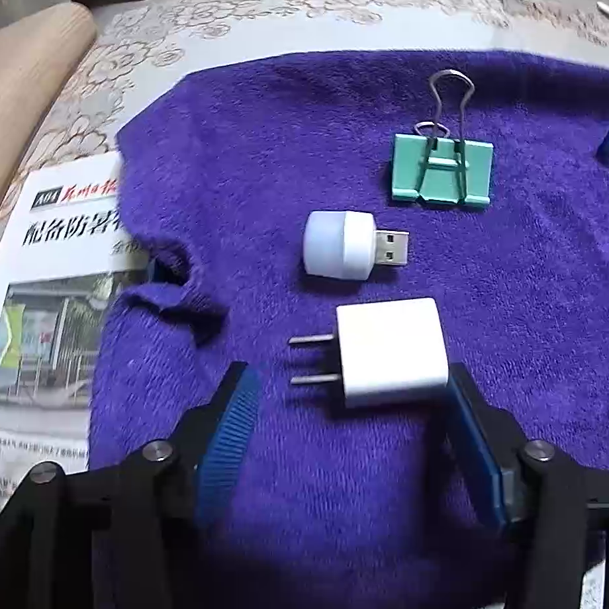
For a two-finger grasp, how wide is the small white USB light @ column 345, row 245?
Approximately 2.2 cm.
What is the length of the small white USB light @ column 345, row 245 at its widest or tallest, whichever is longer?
Approximately 3.6 cm.
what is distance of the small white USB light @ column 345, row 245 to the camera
Approximately 12.9 cm.
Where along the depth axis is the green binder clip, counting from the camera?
Approximately 15.8 cm.
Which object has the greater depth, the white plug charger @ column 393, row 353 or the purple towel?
The purple towel.
